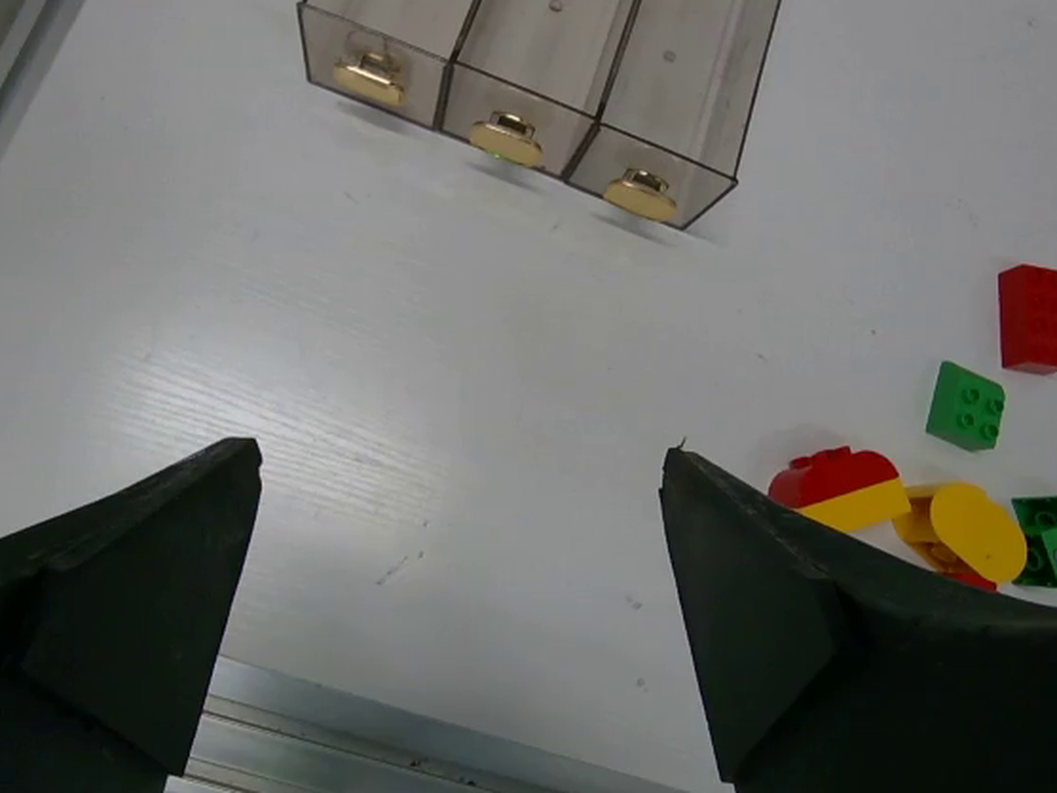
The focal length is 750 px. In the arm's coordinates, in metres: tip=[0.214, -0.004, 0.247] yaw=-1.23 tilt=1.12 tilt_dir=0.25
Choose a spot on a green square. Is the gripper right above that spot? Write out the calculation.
Green square: at (968, 403)
Spot straight below the gripper: (387, 518)
Error right in the image ≈ 0.332 m
Error up in the image ≈ 0.068 m
Image right, in the arm's axes = (cos(yaw), sin(yaw)) = (cos(-1.23), sin(-1.23)) = (0.334, -0.942)
Image up, in the arm's axes = (-sin(yaw), cos(yaw)) = (0.942, 0.334)
Move = error right × image right + error up × image up = 0.332 × (0.334, -0.942) + 0.068 × (0.942, 0.334) = (0.175, -0.290) m
Goal = tip + move = (0.214, -0.004) + (0.175, -0.290) = (0.389, -0.294) m
Distance to move = √(0.175² + (-0.290)²) = 0.339 m
Lined up (within 0.02 m)? 0.339 ≥ 0.02, so no
